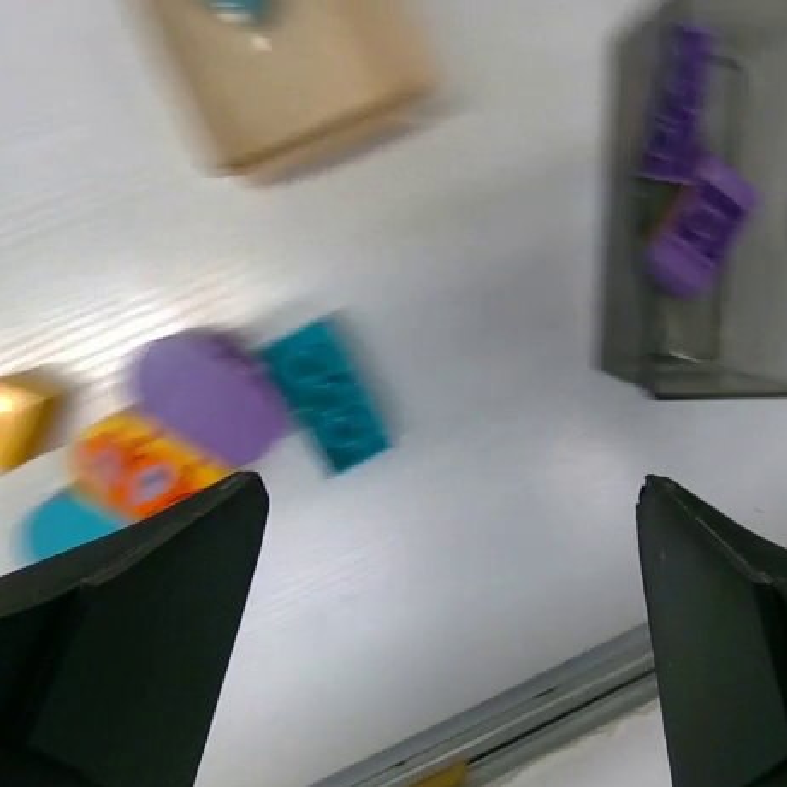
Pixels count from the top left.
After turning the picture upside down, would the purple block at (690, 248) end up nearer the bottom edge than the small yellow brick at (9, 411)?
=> Yes.
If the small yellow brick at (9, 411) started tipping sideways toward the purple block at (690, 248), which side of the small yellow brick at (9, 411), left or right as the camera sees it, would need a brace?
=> Right.
